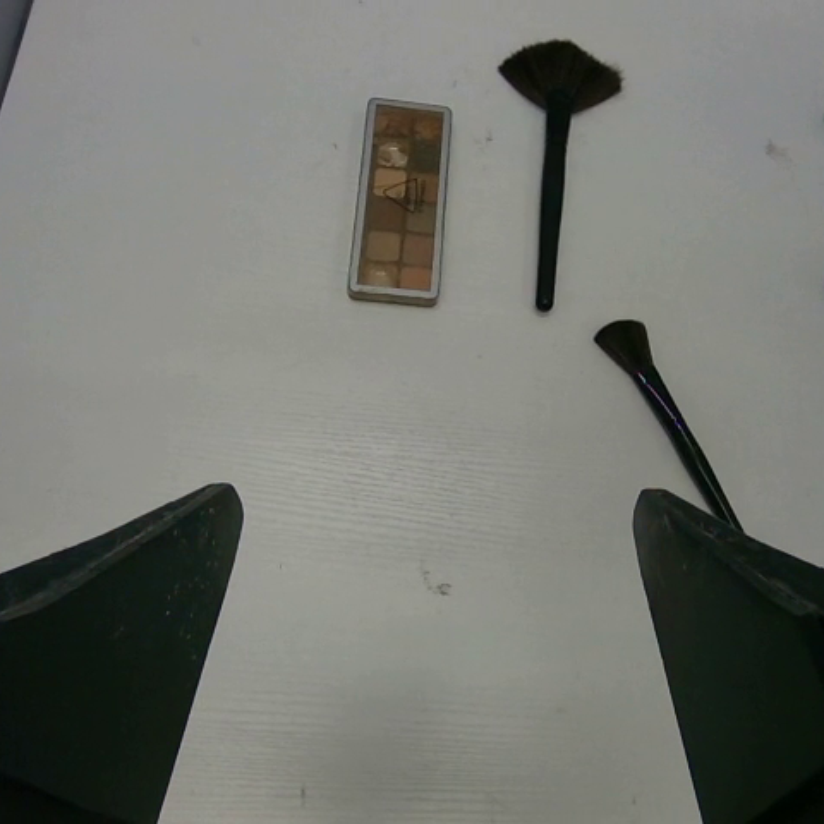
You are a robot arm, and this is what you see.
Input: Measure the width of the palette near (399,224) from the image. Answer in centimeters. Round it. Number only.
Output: 5
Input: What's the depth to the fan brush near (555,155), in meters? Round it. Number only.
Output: 0.41
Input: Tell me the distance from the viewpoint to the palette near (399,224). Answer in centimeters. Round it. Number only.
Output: 39
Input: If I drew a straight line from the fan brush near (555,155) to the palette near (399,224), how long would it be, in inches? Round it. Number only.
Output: 4
